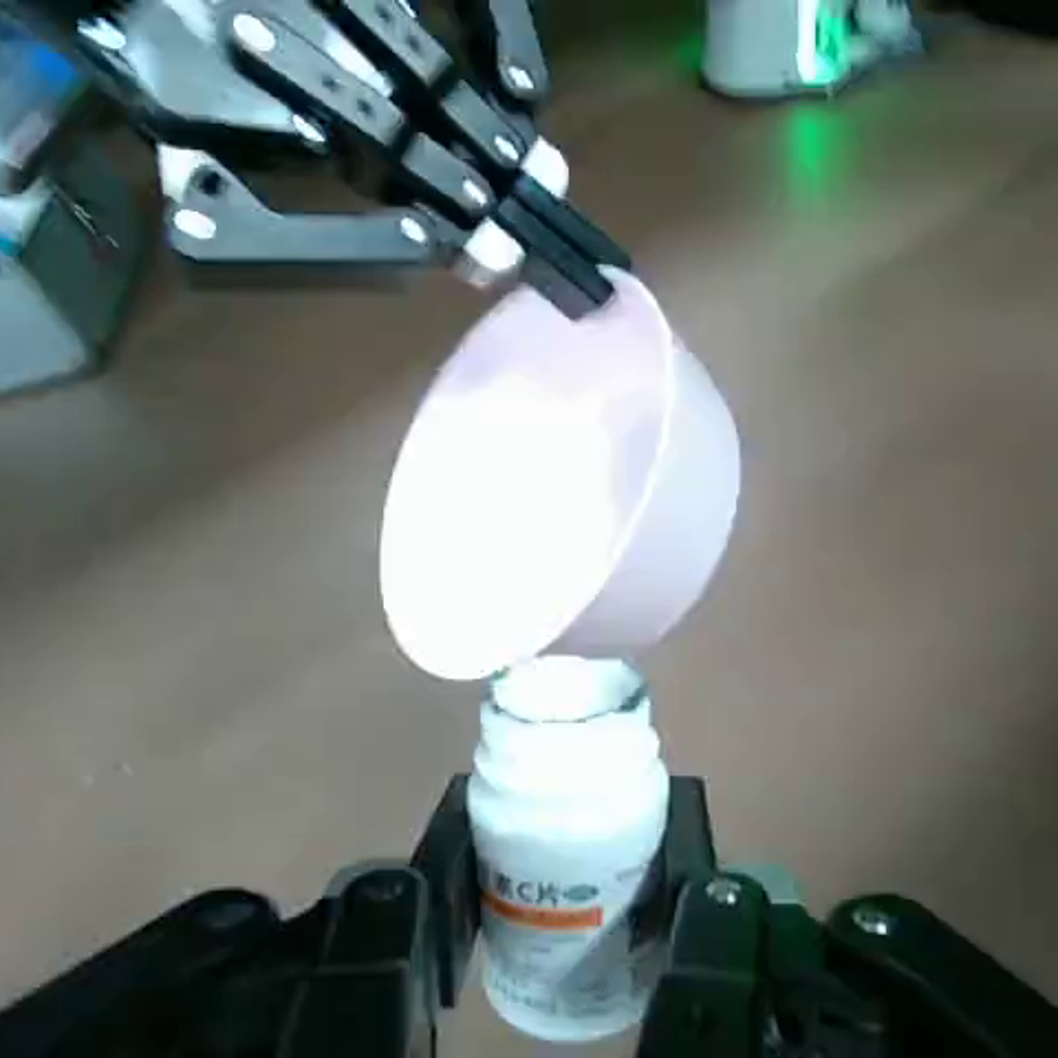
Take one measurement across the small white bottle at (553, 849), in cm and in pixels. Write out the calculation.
Actual size ≈ 2.7 cm
Edge pixels: (477, 849), (657, 849)
Size in the image = 657 - 477 = 180 px
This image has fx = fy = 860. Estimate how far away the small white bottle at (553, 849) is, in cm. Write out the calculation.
Depth = focal length × actual size / size in the image = 860 × 2.7 / 180 = 12.9 cm
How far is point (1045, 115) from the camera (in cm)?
75.3
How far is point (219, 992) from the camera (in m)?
0.097
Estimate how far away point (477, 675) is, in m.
0.221
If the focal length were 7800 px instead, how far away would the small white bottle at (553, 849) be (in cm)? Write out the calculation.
Depth = focal length × actual size / size in the image = 7800 × 2.7 / 180 = 117.0 cm
